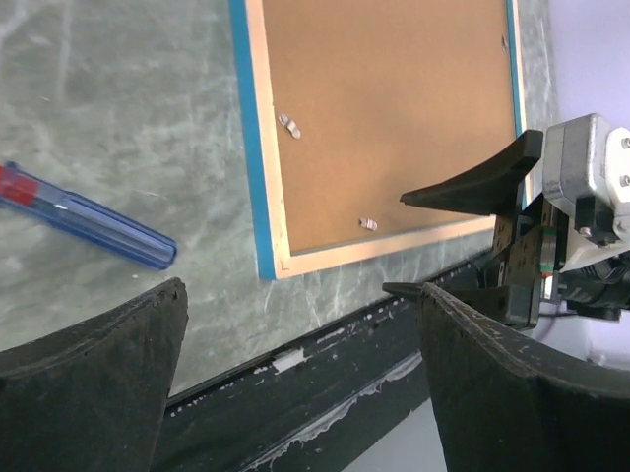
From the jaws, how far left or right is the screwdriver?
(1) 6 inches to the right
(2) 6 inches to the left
(2)
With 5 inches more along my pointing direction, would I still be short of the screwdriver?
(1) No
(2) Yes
(1)
